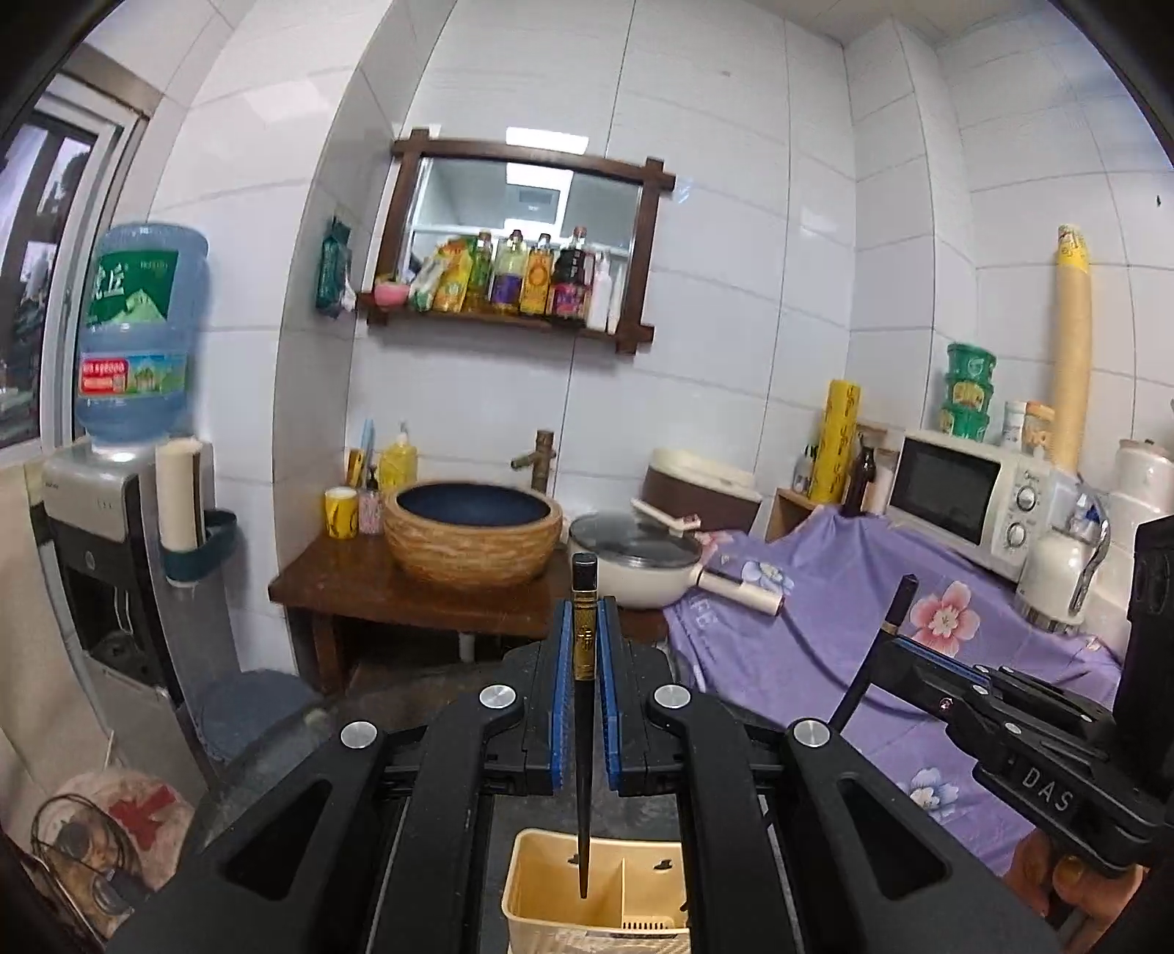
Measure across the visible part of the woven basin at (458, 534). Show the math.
True size ~ 34.7 cm
Opposite edges: (385, 532), (558, 538)
Apparent size = sqrt((558 - 385)**2 + (538 - 532)**2) = 173 px
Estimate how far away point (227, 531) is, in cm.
63.8
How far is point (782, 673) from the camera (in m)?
0.765
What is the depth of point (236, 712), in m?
0.632
